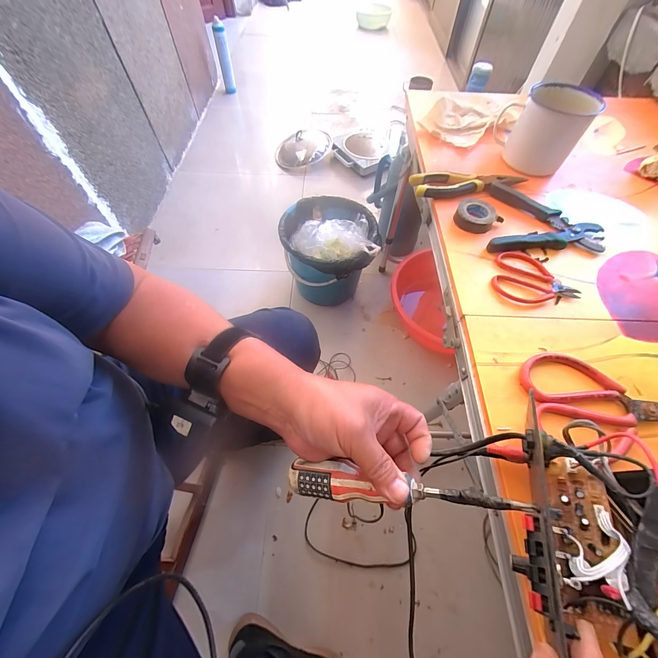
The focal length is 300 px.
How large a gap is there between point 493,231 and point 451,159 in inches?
7.27

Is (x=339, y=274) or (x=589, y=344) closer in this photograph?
(x=589, y=344)

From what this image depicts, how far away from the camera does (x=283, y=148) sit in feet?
4.937

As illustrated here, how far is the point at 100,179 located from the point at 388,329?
1037 millimetres

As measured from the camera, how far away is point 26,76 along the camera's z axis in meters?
0.714

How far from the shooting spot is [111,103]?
0.999m

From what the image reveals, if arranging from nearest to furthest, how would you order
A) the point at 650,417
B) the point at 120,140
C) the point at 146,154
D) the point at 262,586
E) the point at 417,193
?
the point at 650,417, the point at 417,193, the point at 262,586, the point at 120,140, the point at 146,154

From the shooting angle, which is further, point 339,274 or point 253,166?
point 253,166

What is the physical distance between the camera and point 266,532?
2.255 feet

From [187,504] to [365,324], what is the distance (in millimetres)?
681

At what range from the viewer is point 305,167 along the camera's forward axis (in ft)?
4.790

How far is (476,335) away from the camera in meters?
0.347

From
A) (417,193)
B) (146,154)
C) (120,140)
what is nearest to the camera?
(417,193)

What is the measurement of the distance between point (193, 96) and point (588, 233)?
203.6 centimetres

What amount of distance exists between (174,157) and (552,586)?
178.0cm

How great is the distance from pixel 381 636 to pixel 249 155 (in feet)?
6.121

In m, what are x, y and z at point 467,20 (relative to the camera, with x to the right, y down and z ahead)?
(0.703, -1.564, 1.507)

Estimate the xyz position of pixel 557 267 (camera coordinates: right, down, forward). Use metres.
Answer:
(0.307, -0.083, 0.401)

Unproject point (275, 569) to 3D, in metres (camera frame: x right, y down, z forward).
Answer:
(-0.118, 0.532, 0.657)

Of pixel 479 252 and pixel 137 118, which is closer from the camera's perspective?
pixel 479 252

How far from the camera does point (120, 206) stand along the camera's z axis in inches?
40.95

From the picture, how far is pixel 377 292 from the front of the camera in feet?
3.492

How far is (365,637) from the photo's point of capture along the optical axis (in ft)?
1.988
